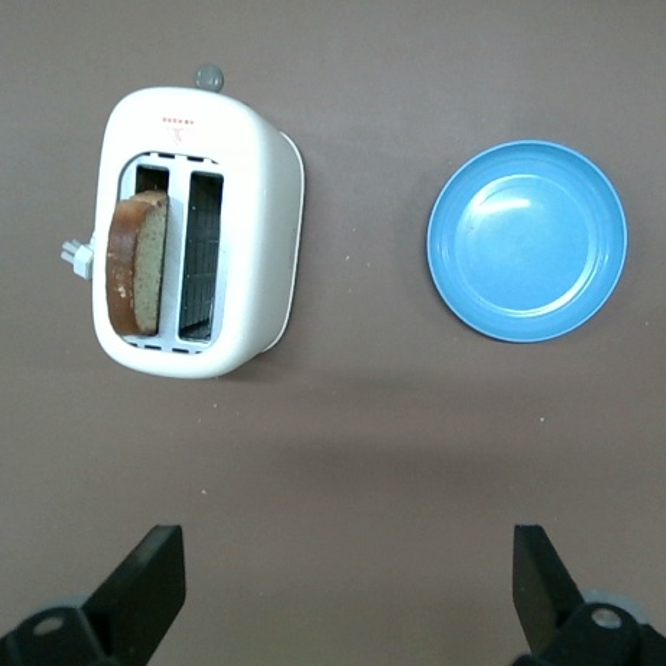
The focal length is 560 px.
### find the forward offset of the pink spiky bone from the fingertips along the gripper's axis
I don't see any pink spiky bone in this image.

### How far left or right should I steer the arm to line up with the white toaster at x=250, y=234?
Left: 9.3 cm.

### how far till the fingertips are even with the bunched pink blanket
There isn't a bunched pink blanket in this view.

